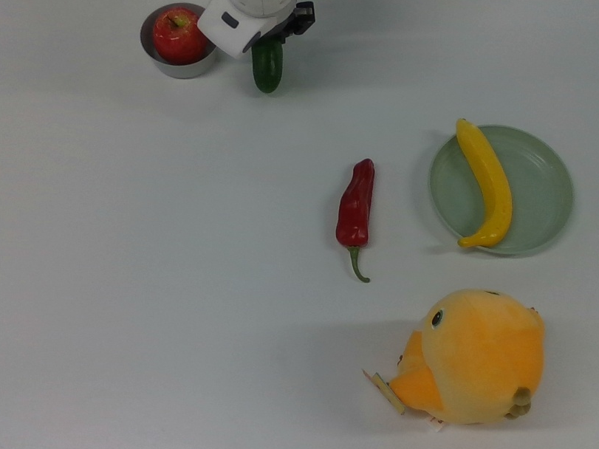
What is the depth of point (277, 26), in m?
0.84
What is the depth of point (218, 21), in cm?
77.4
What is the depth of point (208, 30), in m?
0.78
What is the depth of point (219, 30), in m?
0.78
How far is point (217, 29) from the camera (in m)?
0.78
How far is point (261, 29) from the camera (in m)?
0.78
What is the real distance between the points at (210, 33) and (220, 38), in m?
0.01
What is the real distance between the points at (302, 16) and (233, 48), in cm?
16.0
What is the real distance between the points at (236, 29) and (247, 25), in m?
0.01
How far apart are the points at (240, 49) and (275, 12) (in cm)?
6.0
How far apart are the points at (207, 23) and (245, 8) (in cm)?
5.5
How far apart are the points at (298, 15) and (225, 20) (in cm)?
14.9
